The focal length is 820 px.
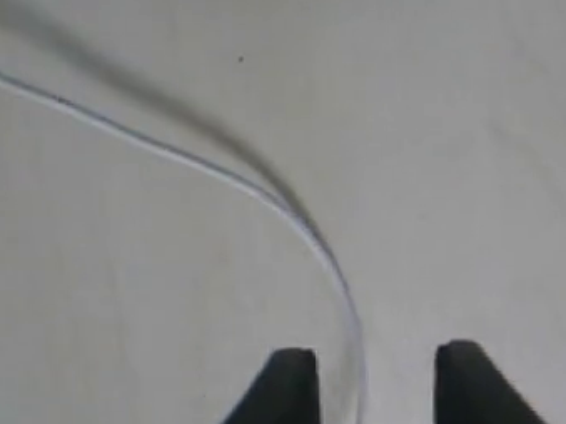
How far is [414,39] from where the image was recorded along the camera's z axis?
15.3 centimetres

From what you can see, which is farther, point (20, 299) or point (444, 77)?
point (20, 299)

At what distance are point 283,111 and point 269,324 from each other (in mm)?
47

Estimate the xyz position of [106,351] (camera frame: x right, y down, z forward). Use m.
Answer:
(-0.037, 0.029, 0.182)

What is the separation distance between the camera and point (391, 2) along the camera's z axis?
15.0 centimetres

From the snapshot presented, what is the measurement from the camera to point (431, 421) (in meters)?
0.184

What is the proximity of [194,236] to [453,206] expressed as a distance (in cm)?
5.3

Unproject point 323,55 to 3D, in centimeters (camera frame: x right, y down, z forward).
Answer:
(0.8, -3.0, 15.5)

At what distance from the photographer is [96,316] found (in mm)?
178

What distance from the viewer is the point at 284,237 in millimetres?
168

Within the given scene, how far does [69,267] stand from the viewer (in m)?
0.175

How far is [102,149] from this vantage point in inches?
6.47

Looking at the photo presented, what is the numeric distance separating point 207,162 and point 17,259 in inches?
1.77

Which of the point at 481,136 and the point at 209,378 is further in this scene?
the point at 209,378

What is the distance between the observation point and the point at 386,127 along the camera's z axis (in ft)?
0.523

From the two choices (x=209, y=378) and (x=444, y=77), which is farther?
(x=209, y=378)

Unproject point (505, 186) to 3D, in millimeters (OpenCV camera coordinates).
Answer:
(45, -5, 162)

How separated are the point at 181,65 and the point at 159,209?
3.0cm

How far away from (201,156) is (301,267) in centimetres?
3.1

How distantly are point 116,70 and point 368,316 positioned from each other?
0.071m

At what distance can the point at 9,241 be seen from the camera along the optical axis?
0.569ft
